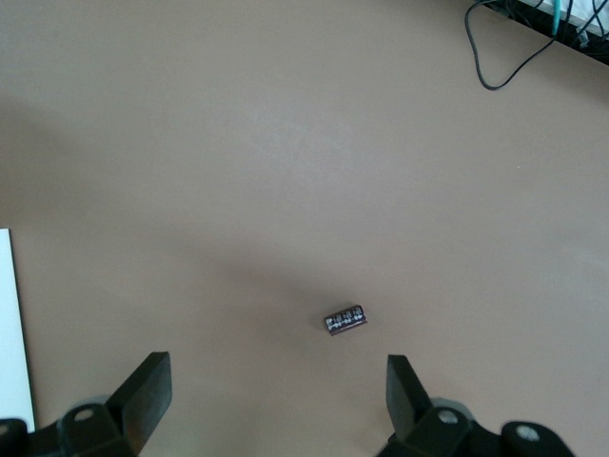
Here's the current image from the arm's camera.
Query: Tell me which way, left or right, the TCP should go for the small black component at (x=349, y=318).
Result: right
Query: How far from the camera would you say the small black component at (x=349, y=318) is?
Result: 57.6 cm
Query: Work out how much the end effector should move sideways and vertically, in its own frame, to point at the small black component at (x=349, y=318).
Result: right: 8.1 cm / down: 12.6 cm
